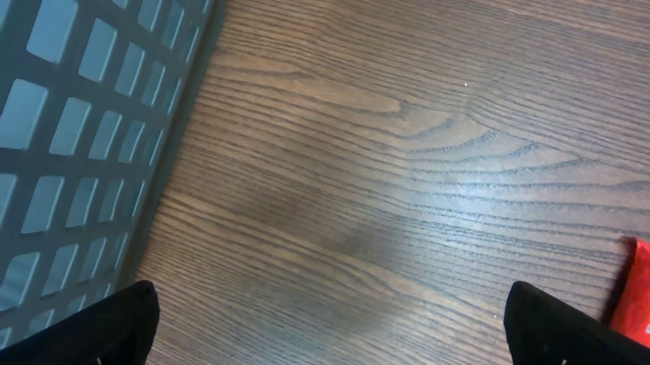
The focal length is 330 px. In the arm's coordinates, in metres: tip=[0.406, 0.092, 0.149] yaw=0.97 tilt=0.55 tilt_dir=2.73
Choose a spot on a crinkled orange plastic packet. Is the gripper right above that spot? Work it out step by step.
Crinkled orange plastic packet: at (631, 319)
Spot straight below the gripper: (347, 244)
Offset right in the image ≈ 0.181 m
Offset up in the image ≈ -0.042 m
Image right, in the arm's axes = (cos(yaw), sin(yaw)) = (cos(0.97), sin(0.97)) = (0.565, 0.825)
Image up, in the arm's axes = (-sin(yaw), cos(yaw)) = (-0.825, 0.565)
Move = offset right * image right + offset up * image up = 0.181 * (0.565, 0.825) + (-0.042) * (-0.825, 0.565) = (0.137, 0.126) m
New position = tip + move = (0.406, 0.092) + (0.137, 0.126) = (0.543, 0.218) m
Length of the move = sqrt(0.137^2 + 0.126^2) = 0.186 m
Lined up (within 0.02 m)? 0.186 >= 0.02, so no
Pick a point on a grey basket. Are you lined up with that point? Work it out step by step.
Grey basket: at (105, 57)
Spot straight below the gripper: (347, 244)
Offset right in the image ≈ -0.104 m
Offset up in the image ≈ 0.092 m
Image right, in the arm's axes = (cos(yaw), sin(yaw)) = (cos(0.97), sin(0.97)) = (0.565, 0.825)
Image up, in the arm's axes = (-sin(yaw), cos(yaw)) = (-0.825, 0.565)
Move = offset right * image right + offset up * image up = -0.104 * (0.565, 0.825) + 0.092 * (-0.825, 0.565) = (-0.135, -0.034) m
New position = tip + move = (0.406, 0.092) + (-0.135, -0.034) = (0.271, 0.058) m
Length of the move = sqrt((-0.135)^2 + (-0.034)^2) = 0.139 m
Lined up (within 0.02 m)? 0.139 >= 0.02, so no
